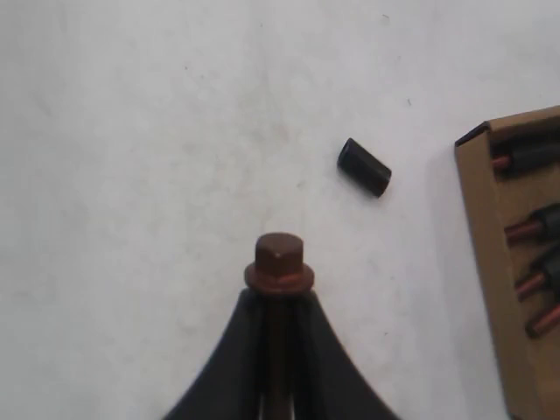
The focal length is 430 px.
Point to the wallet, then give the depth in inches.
I don't see any wallet in this image.

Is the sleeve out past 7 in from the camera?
Yes

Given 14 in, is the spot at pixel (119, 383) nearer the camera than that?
Yes

